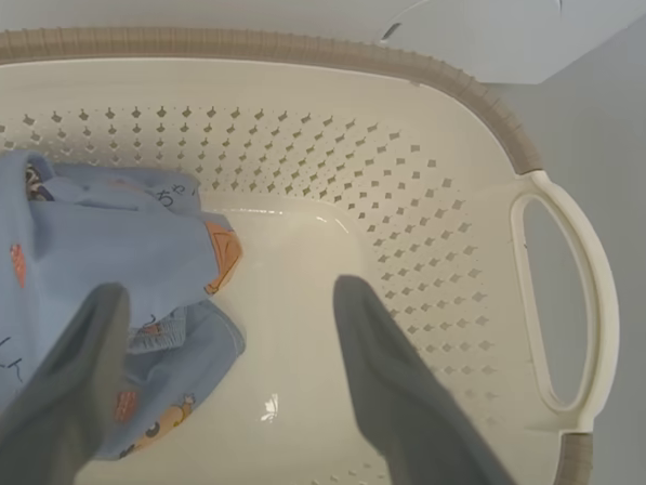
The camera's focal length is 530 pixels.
1. From the camera's point of view, which is nearer: the spot at pixel (60, 314) or the spot at pixel (237, 91)?
the spot at pixel (60, 314)
2. I'd like the distance from the camera to the basket seen at (203, 41).
22.9 centimeters
3. Give the depth of the blue printed garment seen at (74, 253) relative to the camera.
21.2 centimeters
4. What's the distance between the basket seen at (203, 41) and the blue printed garment seen at (74, 253)?
10.9 centimeters
5. What's the distance from my viewpoint to the spot at pixel (325, 350)?
36.4 centimeters
